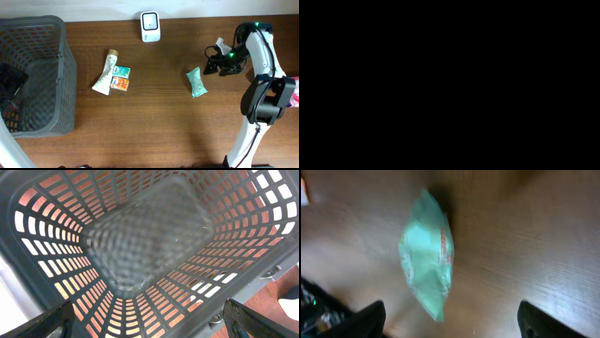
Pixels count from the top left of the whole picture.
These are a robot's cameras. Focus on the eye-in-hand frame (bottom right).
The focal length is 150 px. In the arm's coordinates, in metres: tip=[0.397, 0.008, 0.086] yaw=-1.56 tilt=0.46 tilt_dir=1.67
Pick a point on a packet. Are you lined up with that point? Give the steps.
Packet: at (427, 263)
Where the gripper would land: (487, 250)
Offset right in the image ~ -0.040 m
Offset up in the image ~ 0.003 m
Image right, in the arm's axes = (cos(yaw), sin(yaw)) = (cos(-1.56), sin(-1.56)) = (0.011, -1.000)
Image up, in the arm's axes = (-sin(yaw), cos(yaw)) = (1.000, 0.011)
Move = offset right * image right + offset up * image up = -0.040 * (0.011, -1.000) + 0.003 * (1.000, 0.011) = (0.003, 0.040) m
New position = tip + move = (0.397, 0.008) + (0.003, 0.040) = (0.400, 0.048) m
Length of the move = sqrt(0.003**2 + 0.040**2) = 0.040 m
Lined up (within 0.02 m)? 0.040 >= 0.02, so no
